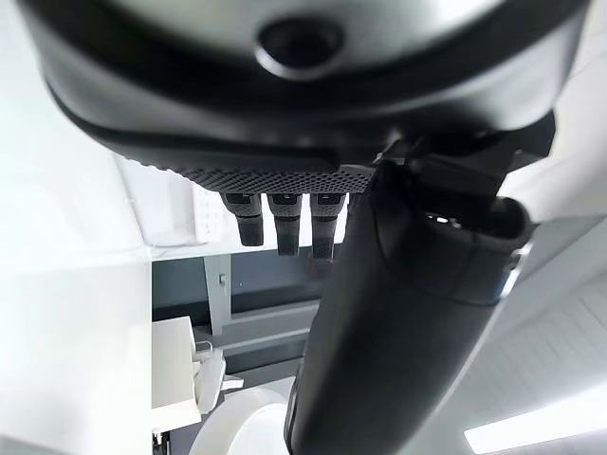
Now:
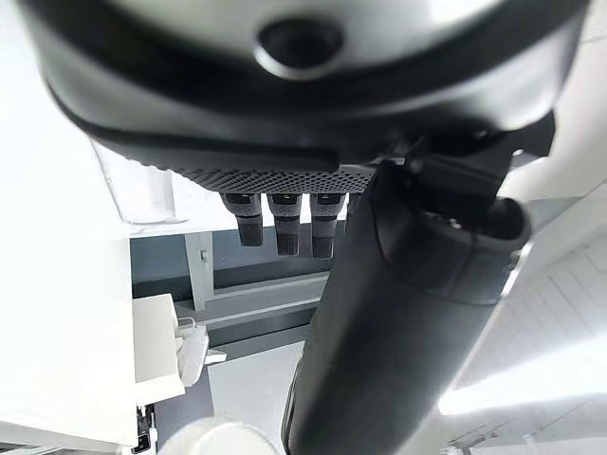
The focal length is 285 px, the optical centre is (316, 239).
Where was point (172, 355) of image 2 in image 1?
[188, 380]
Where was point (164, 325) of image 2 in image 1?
[182, 348]
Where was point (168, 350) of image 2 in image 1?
[185, 374]
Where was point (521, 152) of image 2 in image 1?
on the gripper
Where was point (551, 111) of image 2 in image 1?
on the gripper
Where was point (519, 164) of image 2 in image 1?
on the gripper
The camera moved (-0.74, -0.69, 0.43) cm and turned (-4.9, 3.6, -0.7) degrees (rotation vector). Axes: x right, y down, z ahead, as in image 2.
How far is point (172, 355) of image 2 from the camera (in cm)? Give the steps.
Match in image 1: (188, 380)
Lens distortion: small
Without the rotation = (188, 380) rotated by (4.9, -3.6, 0.7) degrees = (170, 353)
Shift in x = 170 − 172 = -2 px, too small to triangulate
Depth by eye ≈ 81.2 cm
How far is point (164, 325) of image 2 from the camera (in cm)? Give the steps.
Match in image 1: (182, 348)
Lens distortion: small
Without the rotation = (182, 348) rotated by (4.9, -3.6, 0.7) degrees = (162, 322)
Shift in y = 322 − 325 = -3 px, too small to triangulate
Depth by eye ≈ 86.3 cm
